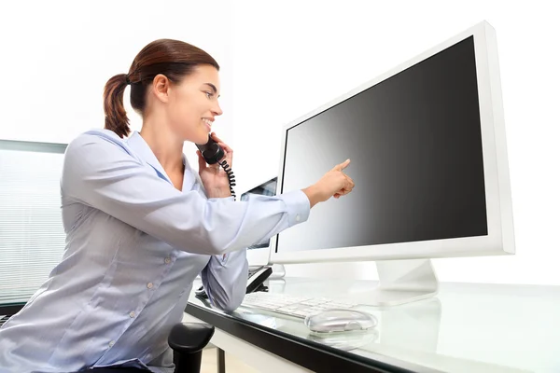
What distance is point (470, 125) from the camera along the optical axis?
0.85 meters

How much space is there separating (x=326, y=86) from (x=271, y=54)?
87 centimetres

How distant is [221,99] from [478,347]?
3113 mm

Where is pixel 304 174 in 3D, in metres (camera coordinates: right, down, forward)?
(0.08, -0.04, 1.37)

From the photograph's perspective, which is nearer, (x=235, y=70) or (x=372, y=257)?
(x=372, y=257)

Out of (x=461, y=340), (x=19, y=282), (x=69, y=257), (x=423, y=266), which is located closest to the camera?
(x=461, y=340)

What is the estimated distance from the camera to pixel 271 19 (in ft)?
9.71

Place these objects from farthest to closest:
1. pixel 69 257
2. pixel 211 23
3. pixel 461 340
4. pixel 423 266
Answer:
pixel 211 23
pixel 423 266
pixel 69 257
pixel 461 340

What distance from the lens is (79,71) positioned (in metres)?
3.05

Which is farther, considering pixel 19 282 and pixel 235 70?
pixel 235 70

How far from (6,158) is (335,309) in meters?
2.68

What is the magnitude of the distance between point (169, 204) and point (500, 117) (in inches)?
24.3

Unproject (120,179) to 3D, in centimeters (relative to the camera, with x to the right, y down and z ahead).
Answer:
(-30, -1, 83)

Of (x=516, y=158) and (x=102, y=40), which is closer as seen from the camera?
(x=516, y=158)

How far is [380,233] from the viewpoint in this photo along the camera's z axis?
1014 millimetres

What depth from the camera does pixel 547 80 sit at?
122 centimetres

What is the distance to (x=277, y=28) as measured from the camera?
286 cm

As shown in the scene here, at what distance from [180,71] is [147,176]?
35 cm

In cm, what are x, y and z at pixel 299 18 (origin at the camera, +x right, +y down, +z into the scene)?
(11, -96, 255)

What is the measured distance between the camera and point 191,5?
3453 millimetres

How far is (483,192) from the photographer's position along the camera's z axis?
79 cm

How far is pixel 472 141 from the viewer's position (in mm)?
840

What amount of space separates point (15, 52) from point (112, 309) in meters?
2.68
